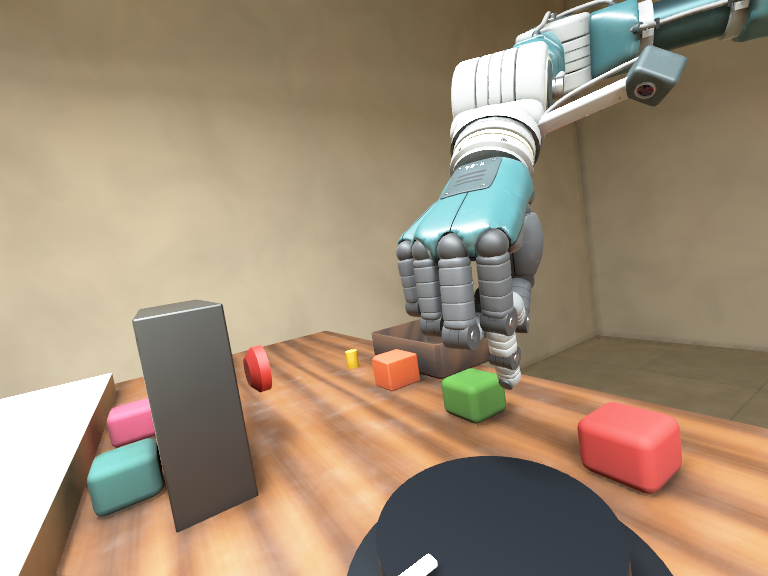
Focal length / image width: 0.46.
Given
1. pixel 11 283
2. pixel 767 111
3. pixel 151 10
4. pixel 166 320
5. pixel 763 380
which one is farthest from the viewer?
pixel 767 111

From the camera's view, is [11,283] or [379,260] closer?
[11,283]

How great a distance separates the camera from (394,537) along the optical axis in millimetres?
174

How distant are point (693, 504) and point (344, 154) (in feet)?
6.592

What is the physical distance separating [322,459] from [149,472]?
0.146 meters

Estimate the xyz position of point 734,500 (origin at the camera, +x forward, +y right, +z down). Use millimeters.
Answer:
(225, 212, 129)

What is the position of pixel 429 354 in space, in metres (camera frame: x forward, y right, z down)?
(0.512, 0.063, 0.092)

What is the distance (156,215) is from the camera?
154.0 centimetres

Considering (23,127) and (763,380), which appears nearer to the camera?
(23,127)

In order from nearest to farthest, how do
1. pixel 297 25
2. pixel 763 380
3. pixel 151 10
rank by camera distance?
pixel 151 10 → pixel 297 25 → pixel 763 380

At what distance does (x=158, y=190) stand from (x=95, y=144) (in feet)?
0.839

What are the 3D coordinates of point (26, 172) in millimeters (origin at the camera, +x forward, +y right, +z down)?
(1330, -1278, -413)

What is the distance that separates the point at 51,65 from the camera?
1.368 meters

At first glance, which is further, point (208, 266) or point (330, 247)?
point (330, 247)

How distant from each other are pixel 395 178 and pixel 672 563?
7.010 feet

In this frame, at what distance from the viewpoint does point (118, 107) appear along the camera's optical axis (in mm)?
1475

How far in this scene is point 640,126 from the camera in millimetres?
2781

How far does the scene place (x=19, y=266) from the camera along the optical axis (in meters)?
1.318

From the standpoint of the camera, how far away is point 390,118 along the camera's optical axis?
216.2 cm

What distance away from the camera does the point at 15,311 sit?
131.2 cm

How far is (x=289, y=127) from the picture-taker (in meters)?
1.843

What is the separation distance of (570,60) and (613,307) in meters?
3.203

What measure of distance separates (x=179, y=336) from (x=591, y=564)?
0.275 metres
